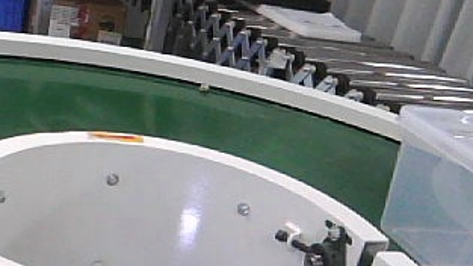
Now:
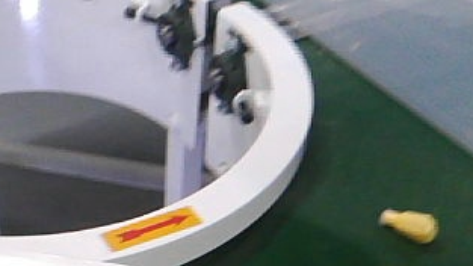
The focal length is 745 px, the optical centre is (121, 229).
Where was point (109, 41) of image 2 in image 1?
[252, 257]
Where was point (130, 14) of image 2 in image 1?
[281, 237]
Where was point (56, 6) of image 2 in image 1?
[210, 214]
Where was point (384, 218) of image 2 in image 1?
out of view
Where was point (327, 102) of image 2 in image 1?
out of view
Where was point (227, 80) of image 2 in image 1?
out of view
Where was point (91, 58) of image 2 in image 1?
out of view
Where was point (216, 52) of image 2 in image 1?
out of view
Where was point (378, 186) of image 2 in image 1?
out of view
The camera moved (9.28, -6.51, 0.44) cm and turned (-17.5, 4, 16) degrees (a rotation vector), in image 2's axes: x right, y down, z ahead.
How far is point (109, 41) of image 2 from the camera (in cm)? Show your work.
Same point in image 1: (252, 257)
Lens distortion: small
With the camera's turn undone = (252, 257) rotated by (17.5, -4, -16) degrees = (174, -4)
Shift in x = 174 − 109 = 65 px
Pixels from centre = 174 − 121 = 53 px
Depth = (focal length × move right − pixels from centre × move ahead) ÷ shift = (745 × 9.28 − 53 × 0.44) ÷ 65 = (6913.6 − 23.32) ÷ 65 = 6890.28 ÷ 65 = 106.0 cm
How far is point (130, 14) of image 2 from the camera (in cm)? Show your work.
Same point in image 1: (281, 237)
Lens distortion: small
With the camera's turn undone = (281, 237) rotated by (17.5, -4, -16) degrees = (198, -33)
Shift in x = 198 − 130 = 68 px
Pixels from centre = 198 − 121 = 77 px
Depth = (focal length × move right − pixels from centre × move ahead) ÷ shift = (745 × 9.28 − 77 × 0.44) ÷ 68 = (6913.6 − 33.88) ÷ 68 = 6879.72 ÷ 68 = 101.2 cm
